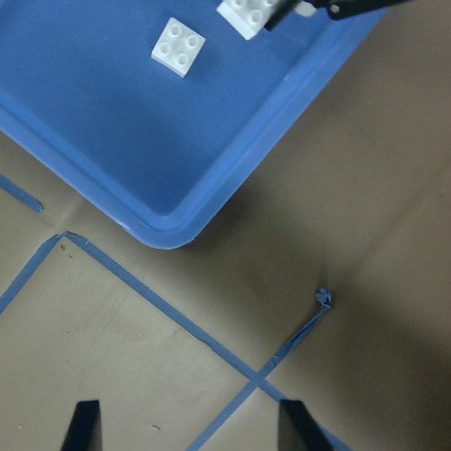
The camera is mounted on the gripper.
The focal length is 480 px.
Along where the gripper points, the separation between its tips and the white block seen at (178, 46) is 0.244 m.
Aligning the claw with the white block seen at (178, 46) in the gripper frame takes 0.003 m to the right and 0.193 m up.
